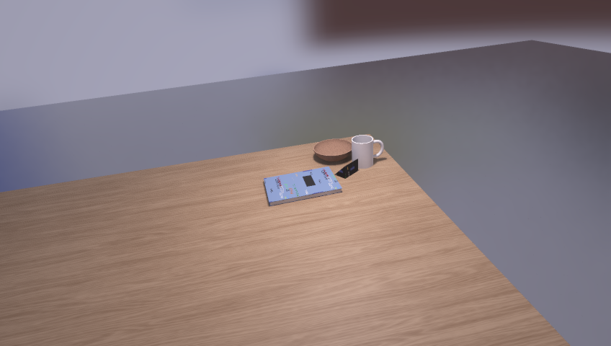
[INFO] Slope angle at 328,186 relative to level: 1 degree
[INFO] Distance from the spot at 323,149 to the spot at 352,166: 18 centimetres
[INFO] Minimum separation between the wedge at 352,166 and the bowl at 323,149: 3 centimetres
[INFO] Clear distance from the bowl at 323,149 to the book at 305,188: 3 centimetres
